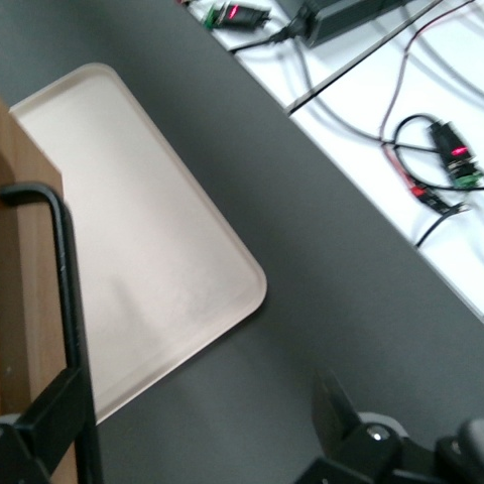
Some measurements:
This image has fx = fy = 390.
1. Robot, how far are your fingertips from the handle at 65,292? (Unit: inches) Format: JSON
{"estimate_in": 2.5}
